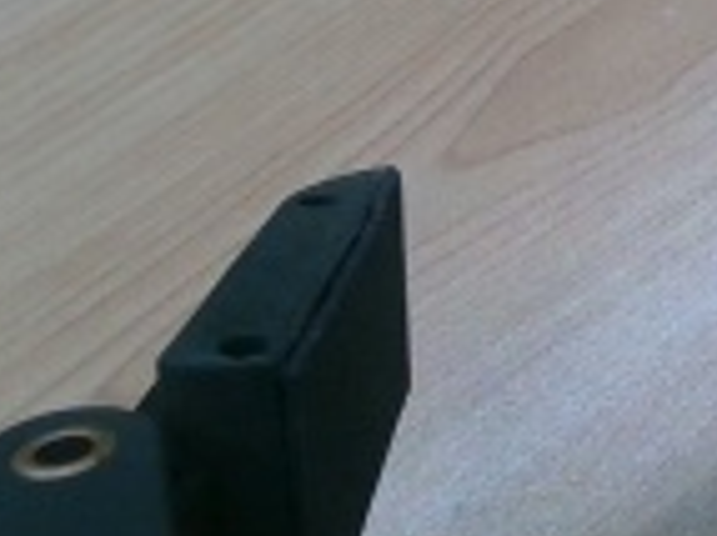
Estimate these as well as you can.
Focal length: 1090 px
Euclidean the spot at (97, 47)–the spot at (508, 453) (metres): 0.111
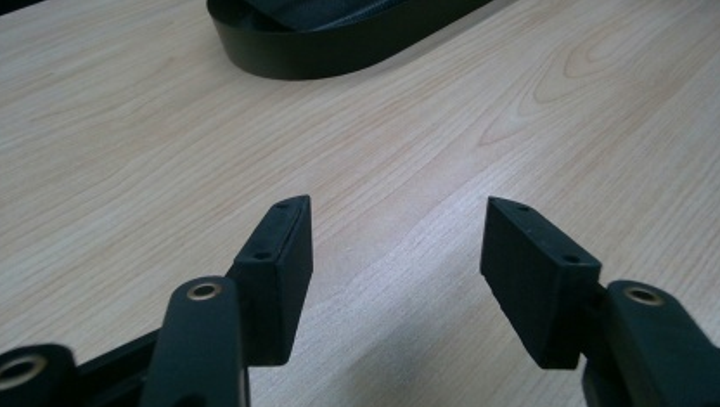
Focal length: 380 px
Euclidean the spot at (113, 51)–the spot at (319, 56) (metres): 0.187
